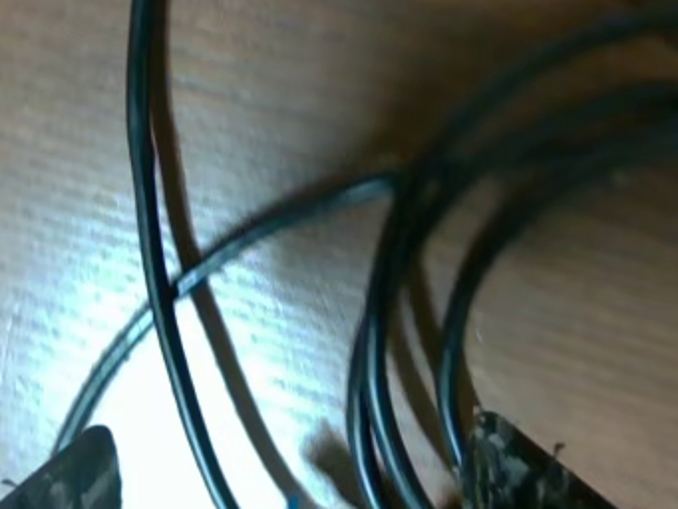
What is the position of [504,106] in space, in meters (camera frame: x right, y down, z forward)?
(0.031, -0.028, 0.125)

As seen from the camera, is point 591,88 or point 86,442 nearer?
point 86,442

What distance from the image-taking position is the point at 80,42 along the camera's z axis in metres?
0.126

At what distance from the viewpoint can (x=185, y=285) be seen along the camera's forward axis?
0.443 feet

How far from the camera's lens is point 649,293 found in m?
0.132

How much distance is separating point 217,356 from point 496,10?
0.089 metres

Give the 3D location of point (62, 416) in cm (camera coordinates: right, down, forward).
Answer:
(-6.5, 3.8, 14.6)

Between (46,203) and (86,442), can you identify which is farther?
(46,203)

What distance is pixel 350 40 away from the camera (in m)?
0.123

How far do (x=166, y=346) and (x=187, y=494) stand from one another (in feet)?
0.127

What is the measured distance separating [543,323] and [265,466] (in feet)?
0.223

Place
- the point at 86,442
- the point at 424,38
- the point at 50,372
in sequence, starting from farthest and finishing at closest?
the point at 50,372, the point at 424,38, the point at 86,442

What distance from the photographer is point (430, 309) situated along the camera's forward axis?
135 mm

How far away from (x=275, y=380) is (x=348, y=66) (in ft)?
0.221

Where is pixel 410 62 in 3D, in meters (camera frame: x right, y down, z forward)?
(0.013, -0.036, 0.124)

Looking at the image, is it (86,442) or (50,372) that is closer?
(86,442)

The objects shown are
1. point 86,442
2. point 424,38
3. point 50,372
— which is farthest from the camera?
point 50,372

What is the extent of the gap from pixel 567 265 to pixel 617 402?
31 mm

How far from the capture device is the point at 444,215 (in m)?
0.130

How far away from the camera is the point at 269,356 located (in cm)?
13.9

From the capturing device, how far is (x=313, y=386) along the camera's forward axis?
0.140 meters

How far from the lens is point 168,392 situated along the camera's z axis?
14.3 centimetres

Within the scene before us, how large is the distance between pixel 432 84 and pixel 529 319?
1.99 inches
